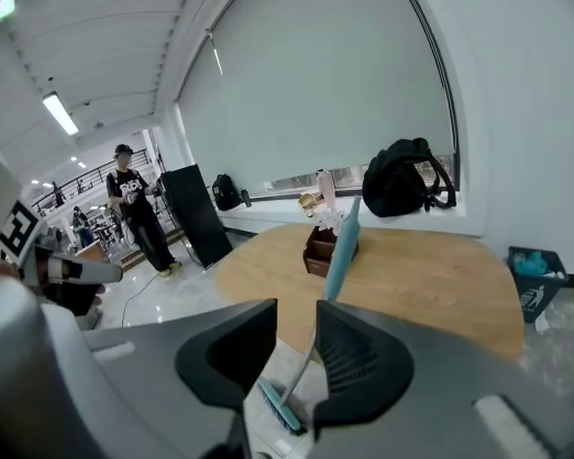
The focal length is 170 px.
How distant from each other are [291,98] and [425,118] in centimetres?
88.3

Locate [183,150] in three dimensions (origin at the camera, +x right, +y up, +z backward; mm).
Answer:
(-1936, 1422, -2627)

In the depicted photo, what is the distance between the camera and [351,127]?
2.837 ft

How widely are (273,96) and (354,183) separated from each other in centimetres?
95.8

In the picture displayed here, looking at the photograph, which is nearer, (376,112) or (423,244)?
(423,244)

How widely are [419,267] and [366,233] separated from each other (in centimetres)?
24.2

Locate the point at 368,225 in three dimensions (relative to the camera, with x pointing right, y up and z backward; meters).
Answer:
(0.460, 0.019, -0.869)

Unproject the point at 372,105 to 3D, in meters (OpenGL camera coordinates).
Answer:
(0.468, 0.689, -0.719)

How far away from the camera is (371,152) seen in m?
0.87

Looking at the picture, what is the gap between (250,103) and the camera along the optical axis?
4.182ft

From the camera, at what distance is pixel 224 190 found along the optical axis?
214.1 cm

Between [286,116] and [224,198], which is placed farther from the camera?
[224,198]

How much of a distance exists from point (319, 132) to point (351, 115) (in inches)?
9.99

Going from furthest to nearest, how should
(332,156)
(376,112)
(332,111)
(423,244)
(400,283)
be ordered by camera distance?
(332,156), (332,111), (376,112), (423,244), (400,283)

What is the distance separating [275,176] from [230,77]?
1.14 metres

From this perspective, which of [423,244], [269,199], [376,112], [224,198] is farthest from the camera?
[224,198]

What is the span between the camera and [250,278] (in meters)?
0.56

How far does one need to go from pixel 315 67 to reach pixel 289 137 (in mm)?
543

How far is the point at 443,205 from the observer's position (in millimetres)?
608

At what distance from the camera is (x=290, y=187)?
1.74 m

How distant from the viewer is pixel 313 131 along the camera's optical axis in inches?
41.03

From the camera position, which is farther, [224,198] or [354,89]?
[224,198]

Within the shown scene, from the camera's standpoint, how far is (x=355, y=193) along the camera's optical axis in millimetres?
1153
